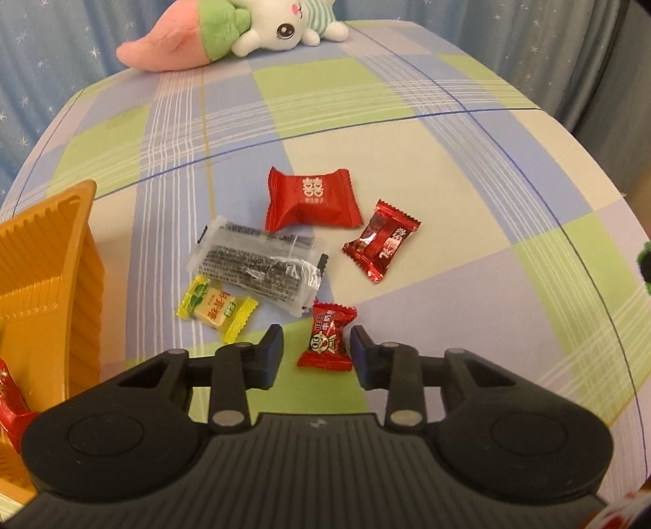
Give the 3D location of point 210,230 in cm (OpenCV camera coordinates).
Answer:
(-7.3, -1.9, 19.7)

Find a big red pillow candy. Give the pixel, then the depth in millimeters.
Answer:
(313,200), 200 millimeters

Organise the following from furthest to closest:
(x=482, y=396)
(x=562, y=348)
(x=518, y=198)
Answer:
(x=518, y=198) > (x=562, y=348) > (x=482, y=396)

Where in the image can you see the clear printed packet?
(258, 264)

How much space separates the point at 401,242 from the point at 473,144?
0.165 meters

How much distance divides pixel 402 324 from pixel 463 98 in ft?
1.015

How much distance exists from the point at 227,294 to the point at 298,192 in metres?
0.081

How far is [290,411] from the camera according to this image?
153mm

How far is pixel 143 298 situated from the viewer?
191 mm

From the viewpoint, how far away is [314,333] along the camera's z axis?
0.162 meters

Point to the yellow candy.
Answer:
(217, 307)

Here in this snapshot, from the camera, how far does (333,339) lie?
0.529ft

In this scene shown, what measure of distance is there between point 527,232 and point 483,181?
0.203ft

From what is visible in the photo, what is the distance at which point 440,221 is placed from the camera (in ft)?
0.711

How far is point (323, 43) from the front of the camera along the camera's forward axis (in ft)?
1.348

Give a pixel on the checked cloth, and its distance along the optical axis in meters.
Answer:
(447, 171), 0.244 meters

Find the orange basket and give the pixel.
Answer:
(49, 260)

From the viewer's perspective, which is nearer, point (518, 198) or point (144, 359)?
point (144, 359)

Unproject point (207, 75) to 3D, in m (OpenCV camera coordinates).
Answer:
(-0.161, -0.268, 0.367)

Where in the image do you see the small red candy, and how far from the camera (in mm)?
(327, 339), 161 mm

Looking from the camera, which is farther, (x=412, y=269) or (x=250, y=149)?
(x=250, y=149)

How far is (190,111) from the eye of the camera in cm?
31.2

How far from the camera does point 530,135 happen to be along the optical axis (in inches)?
10.94
